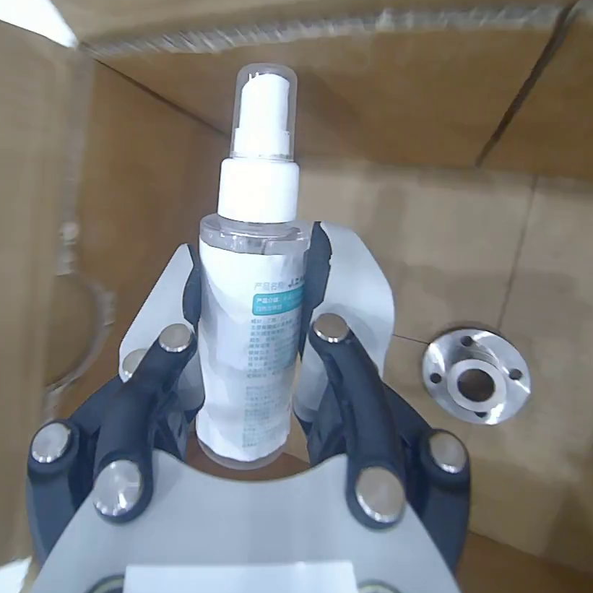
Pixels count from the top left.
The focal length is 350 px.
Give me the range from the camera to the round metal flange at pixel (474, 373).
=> 0.189 m
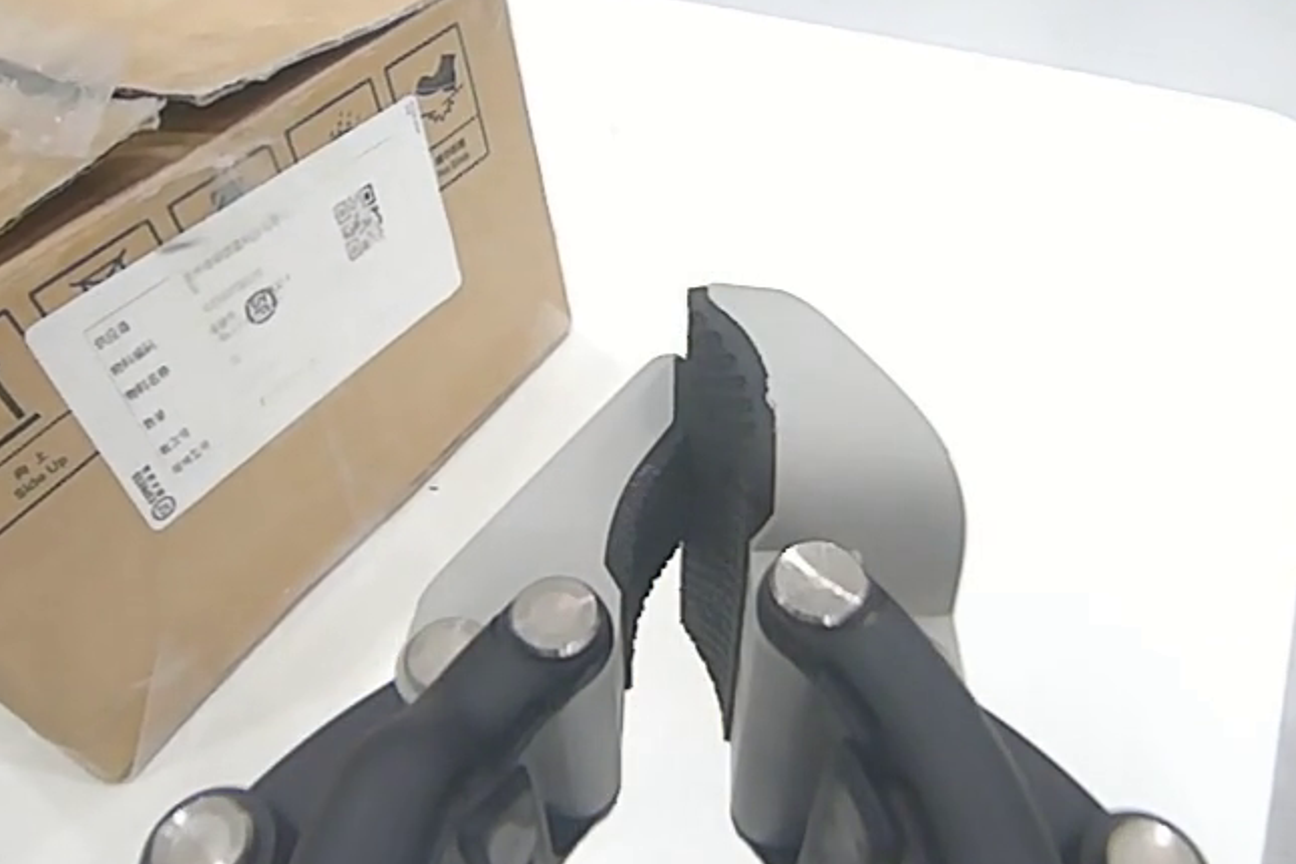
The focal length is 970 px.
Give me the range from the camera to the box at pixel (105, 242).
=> 0.230 m
